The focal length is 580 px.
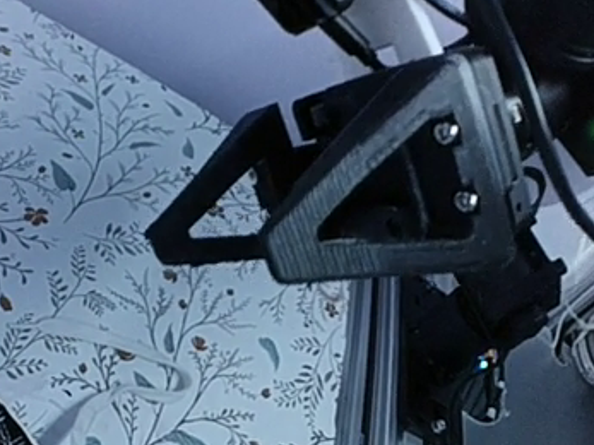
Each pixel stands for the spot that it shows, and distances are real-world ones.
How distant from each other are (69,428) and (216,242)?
0.487 ft

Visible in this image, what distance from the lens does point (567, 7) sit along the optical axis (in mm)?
206

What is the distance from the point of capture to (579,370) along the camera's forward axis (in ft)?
2.351

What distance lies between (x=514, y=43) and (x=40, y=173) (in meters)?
0.339

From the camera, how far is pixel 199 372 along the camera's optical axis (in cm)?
36.4

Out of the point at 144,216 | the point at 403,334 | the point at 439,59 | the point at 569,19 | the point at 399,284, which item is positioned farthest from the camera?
the point at 399,284

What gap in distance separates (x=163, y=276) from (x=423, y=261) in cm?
27.3

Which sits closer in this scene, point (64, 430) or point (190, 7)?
point (64, 430)

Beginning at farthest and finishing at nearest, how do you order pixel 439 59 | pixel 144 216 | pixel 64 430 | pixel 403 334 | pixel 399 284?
pixel 399 284
pixel 403 334
pixel 144 216
pixel 64 430
pixel 439 59

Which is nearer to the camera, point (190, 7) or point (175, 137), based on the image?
point (175, 137)

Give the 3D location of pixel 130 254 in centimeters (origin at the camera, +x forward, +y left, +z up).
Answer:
(39.8, 11.6, -2.2)

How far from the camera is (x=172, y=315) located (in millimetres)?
382

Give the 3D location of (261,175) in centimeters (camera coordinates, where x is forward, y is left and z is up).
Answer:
(23.8, 1.5, 1.9)

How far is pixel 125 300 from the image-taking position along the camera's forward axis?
0.367 m

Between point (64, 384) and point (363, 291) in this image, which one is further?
point (363, 291)

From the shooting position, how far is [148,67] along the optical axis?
623 mm

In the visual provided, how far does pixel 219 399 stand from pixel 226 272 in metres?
0.115

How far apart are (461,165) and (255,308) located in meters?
0.293

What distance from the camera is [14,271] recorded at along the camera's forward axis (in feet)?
1.079

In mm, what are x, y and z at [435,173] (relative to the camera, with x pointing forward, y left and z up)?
(171, -41, 15)

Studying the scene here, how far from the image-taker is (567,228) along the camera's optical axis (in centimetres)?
42.7

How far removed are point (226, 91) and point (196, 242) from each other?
0.441 m

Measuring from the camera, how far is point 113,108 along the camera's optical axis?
505 millimetres
